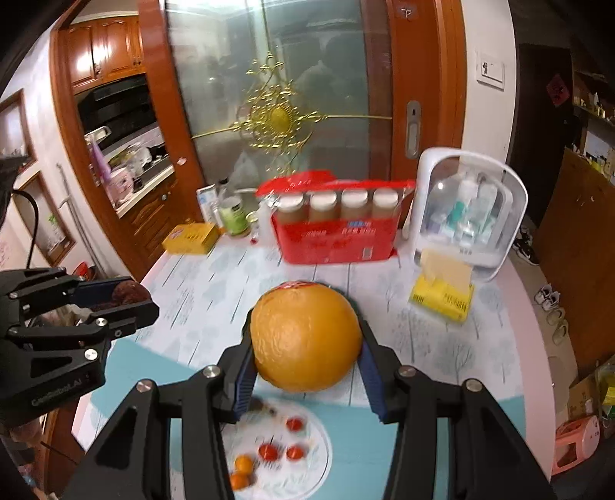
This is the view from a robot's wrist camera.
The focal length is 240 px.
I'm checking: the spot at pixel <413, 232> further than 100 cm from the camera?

No.

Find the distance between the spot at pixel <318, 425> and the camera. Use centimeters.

32.7

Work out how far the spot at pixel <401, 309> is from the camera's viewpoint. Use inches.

18.6

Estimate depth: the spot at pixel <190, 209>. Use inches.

31.3

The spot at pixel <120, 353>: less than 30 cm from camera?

No.

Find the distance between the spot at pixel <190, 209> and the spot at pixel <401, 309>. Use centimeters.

78.4

